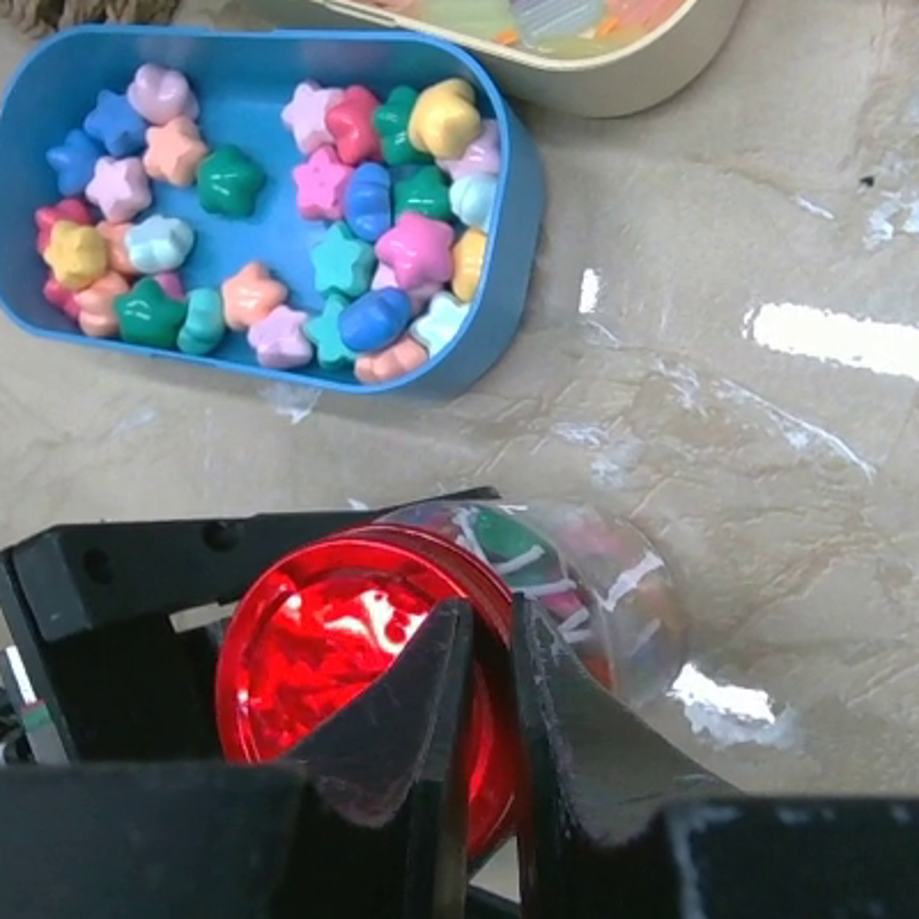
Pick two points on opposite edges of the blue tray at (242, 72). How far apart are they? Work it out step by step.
True size: about 10.6 cm
Opposite edges: (257, 375), (268, 33)
Size in the image = sqrt((268 - 257)^2 + (375 - 33)^2) = 342 px
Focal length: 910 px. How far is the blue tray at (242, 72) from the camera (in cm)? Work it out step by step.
Distance from the camera = focal length * true size / size in the image = 910 * 10.6 / 342 = 28.2 cm
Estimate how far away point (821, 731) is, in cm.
25.6
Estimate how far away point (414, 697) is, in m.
0.10
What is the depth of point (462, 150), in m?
0.27
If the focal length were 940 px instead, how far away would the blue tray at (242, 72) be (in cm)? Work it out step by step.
Distance from the camera = focal length * true size / size in the image = 940 * 10.6 / 342 = 29.1 cm
